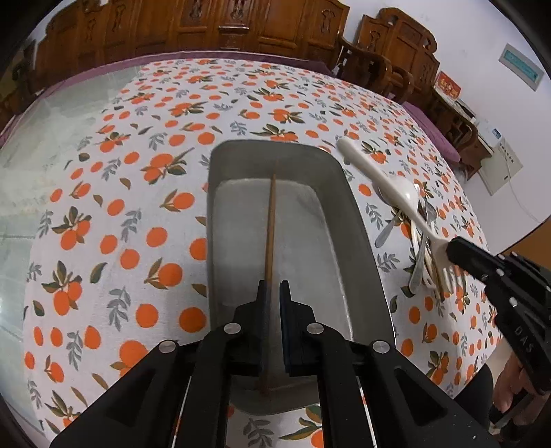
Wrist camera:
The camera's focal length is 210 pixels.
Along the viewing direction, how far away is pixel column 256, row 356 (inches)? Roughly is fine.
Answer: 3 inches
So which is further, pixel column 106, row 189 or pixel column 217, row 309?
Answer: Pixel column 106, row 189
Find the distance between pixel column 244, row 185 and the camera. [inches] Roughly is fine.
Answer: 9 inches
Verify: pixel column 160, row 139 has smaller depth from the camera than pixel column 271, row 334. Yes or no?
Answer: No
